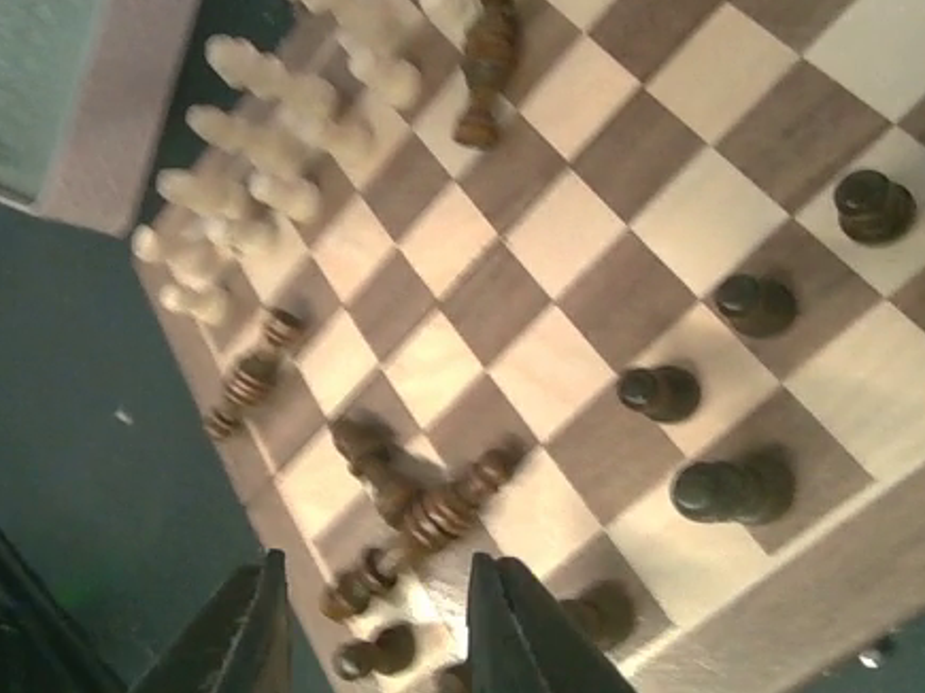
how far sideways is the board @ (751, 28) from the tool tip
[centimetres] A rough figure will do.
Right: 10 cm

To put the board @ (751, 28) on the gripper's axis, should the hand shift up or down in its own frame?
Up

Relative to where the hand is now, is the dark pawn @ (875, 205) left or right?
Right

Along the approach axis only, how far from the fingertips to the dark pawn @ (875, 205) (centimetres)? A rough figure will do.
Roughly 10 cm

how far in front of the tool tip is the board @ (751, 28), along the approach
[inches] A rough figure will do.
Roughly 6 in

